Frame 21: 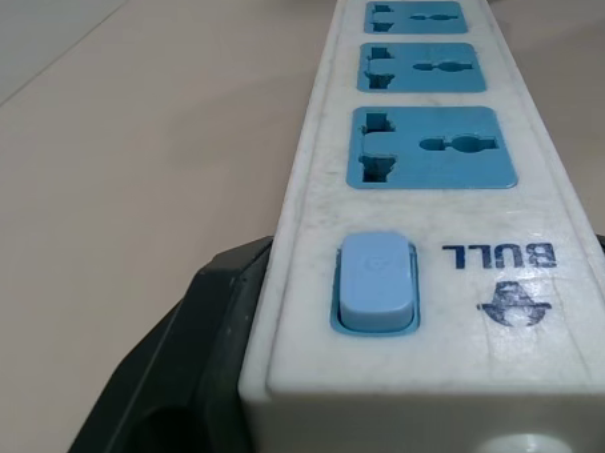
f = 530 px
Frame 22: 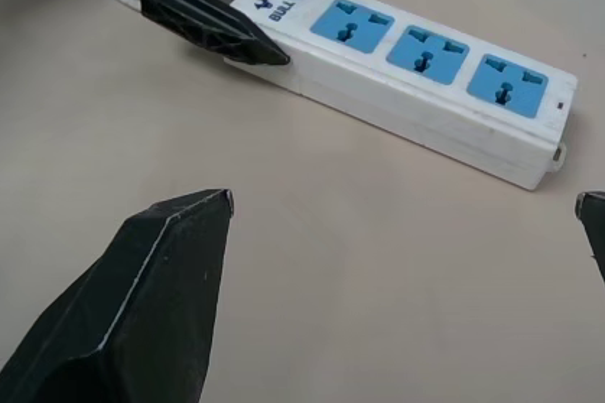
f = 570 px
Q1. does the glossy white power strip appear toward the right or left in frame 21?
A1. Right

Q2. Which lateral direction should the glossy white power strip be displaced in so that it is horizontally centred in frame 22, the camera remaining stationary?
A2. Left

